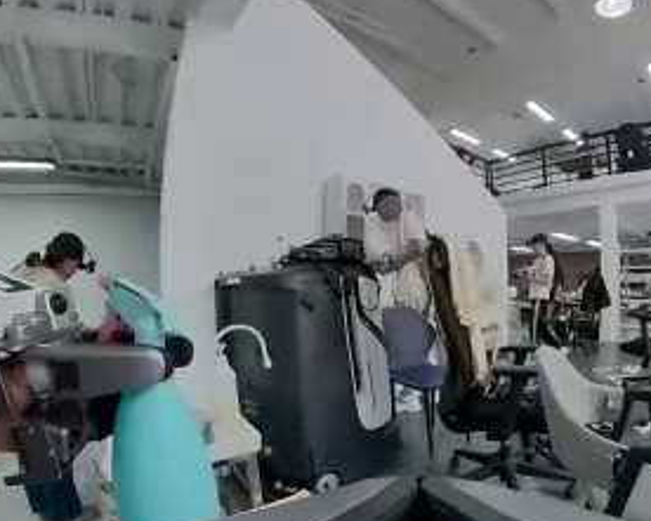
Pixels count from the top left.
For pixel <286, 286> and pixel <607, 90>, which is farther from the camera? Tell me briefly.

Pixel <607, 90> is farther.

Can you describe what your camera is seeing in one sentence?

A teal spray bottle stands close to a robotic gripper in a large white-walled workspace, with people, office chairs and a big wheeled cabinet behind it.

How far back from the lens is the bottle @ <156, 453>? Tell me briefly.

That's 0.8 ft.

Estimate depth: pixel <336, 241>. Tell me briefly.

5.7 ft.

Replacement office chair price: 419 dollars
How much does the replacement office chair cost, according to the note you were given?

The replacement office chair costs 419 dollars.

How far off is pixel <305, 437> from whoever took this picture? Tell me briefly.

About 4.7 ft.

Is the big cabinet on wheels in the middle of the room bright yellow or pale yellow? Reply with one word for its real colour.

Black

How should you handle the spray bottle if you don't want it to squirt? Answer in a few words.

Grip its body, avoiding the trigger.

